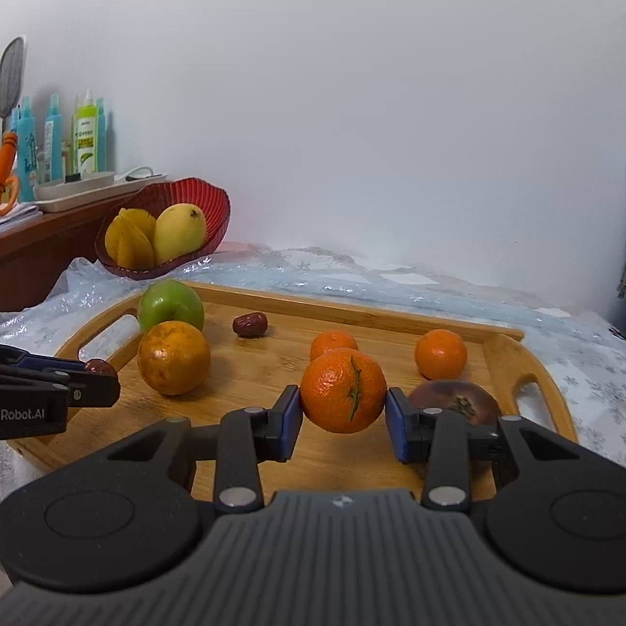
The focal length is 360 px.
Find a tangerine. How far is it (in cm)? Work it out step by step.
Location: (344, 383)
Opposite edges: (336, 433), (349, 348)
Size in pixels = sqrt((349 - 336)^2 + (433 - 348)^2) = 86 px
Real size ≈ 3.5 cm
Depth = focal length * real size / size in pixels = 360 * 3.5 / 86 = 14.7 cm
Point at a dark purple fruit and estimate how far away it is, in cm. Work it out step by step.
Location: (253, 324)
Opposite edges: (232, 328), (267, 323)
Size in pixels = sqrt((267 - 232)^2 + (328 - 323)^2) = 35 px
Real size ≈ 3.1 cm
Depth = focal length * real size / size in pixels = 360 * 3.1 / 35 = 31.9 cm
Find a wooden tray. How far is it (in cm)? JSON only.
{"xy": [250, 372], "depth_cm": 26.4}
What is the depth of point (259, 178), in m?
0.636
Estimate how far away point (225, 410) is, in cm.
22.5
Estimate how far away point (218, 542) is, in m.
0.044
